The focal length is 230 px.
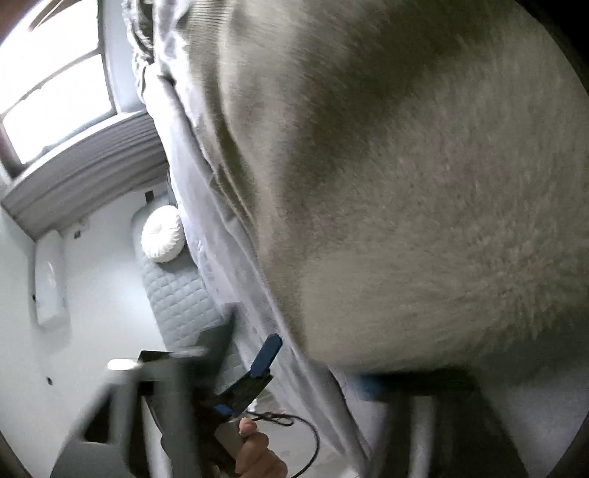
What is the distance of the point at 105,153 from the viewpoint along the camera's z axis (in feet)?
4.125

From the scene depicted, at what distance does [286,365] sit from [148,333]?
5.165 feet

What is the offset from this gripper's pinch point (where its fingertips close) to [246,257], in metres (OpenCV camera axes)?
(-0.051, -0.030, 0.132)

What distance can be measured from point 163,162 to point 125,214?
2.022ft

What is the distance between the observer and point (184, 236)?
130.0 cm

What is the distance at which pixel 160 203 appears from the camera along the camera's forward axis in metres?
1.516

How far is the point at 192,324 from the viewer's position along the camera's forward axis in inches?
47.96

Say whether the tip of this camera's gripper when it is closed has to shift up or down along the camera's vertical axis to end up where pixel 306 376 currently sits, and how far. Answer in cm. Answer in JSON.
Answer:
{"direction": "down", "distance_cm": 9.1}

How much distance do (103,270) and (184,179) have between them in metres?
1.782

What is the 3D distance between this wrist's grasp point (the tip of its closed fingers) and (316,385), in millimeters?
120

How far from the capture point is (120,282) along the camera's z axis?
4.830ft

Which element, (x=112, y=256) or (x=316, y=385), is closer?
(x=316, y=385)

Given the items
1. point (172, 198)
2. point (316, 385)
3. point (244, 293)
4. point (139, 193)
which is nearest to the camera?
point (316, 385)

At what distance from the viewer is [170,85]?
40.2cm

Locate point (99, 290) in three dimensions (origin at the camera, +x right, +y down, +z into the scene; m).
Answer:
(-1.630, 0.328, 1.422)

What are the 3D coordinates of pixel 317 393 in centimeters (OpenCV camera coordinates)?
(2.9, 14.4, 19.8)

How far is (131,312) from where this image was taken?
1.392 m

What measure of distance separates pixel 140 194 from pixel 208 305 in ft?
4.685

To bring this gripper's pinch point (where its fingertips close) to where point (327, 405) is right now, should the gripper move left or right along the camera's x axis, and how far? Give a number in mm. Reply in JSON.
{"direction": "right", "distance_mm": 37}

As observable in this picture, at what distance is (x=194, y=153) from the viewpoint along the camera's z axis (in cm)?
31.3

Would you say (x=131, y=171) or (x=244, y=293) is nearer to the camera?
(x=244, y=293)

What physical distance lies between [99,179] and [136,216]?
1.859ft

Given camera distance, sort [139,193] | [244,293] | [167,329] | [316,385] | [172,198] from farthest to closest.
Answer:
[139,193] > [172,198] > [167,329] > [244,293] > [316,385]

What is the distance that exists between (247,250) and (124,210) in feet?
7.087

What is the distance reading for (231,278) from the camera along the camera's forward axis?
33.1 cm

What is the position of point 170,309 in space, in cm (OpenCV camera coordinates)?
(-74.2, 36.1, 125.1)

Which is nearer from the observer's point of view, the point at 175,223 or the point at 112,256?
the point at 175,223
